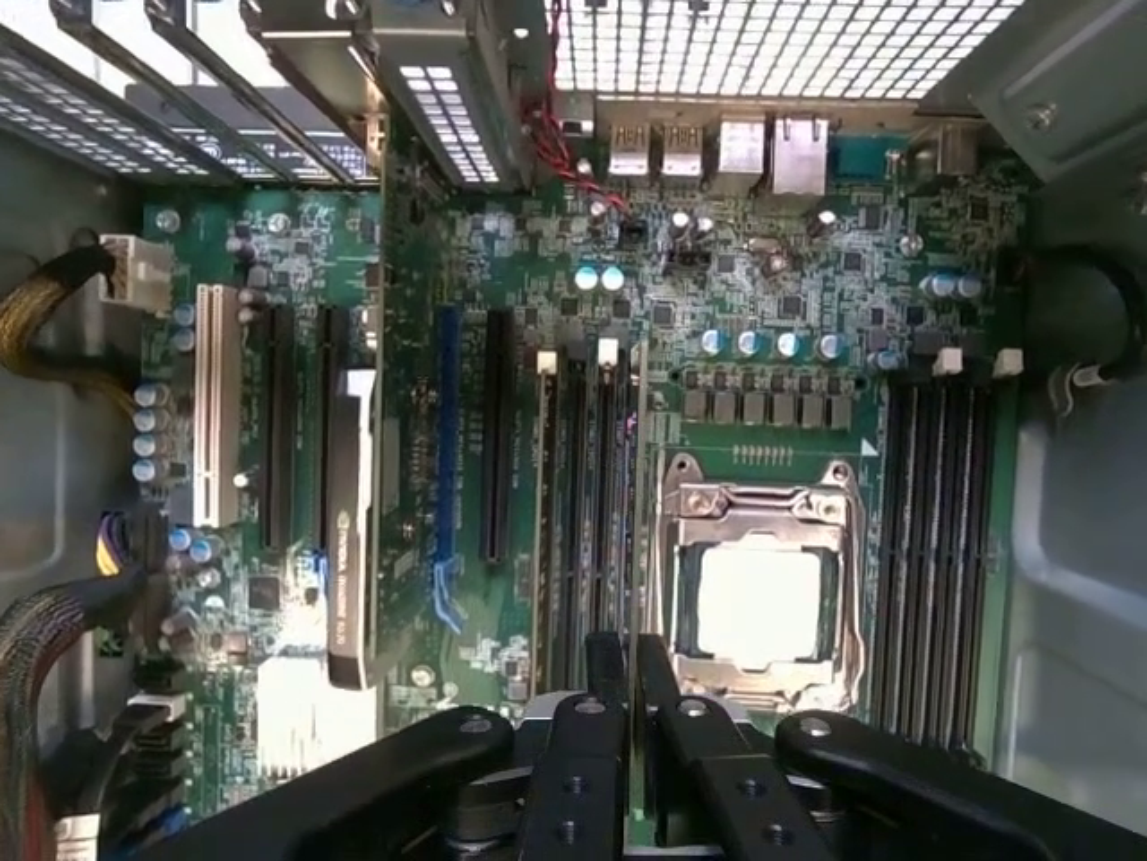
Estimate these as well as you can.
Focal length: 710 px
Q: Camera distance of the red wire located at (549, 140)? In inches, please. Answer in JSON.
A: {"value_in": 9.1}
